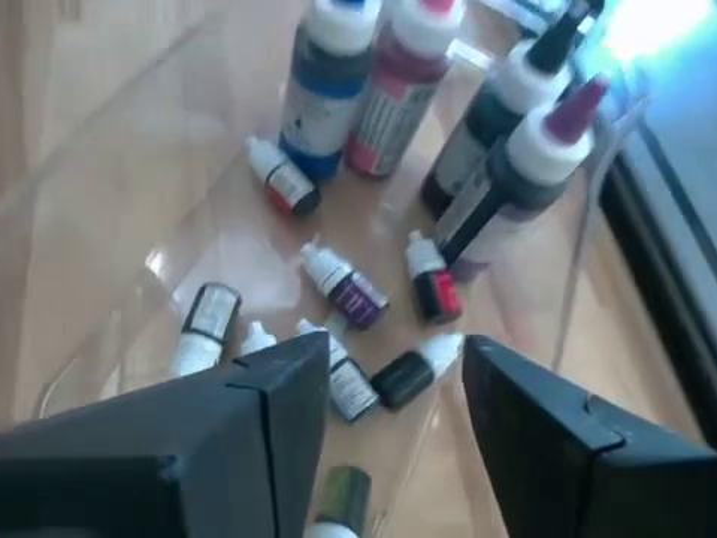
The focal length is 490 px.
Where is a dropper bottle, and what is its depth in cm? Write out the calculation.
Pixel: (519, 181)
Opposite edges: (496, 143), (553, 202)
Size in pixels = sqrt((553 - 496)^2 + (202 - 143)^2) = 82 px
True size: about 3.3 cm
Depth = focal length * true size / size in pixels = 490 * 3.3 / 82 = 19.7 cm
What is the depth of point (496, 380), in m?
0.086
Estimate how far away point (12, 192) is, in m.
0.220
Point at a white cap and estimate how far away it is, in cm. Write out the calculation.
Pixel: (339, 23)
Opposite edges: (305, 27), (375, 27)
Size in pixels = 375 - 305 = 70 px
True size: about 2.7 cm
Depth = focal length * true size / size in pixels = 490 * 2.7 / 70 = 18.9 cm
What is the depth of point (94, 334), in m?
0.202
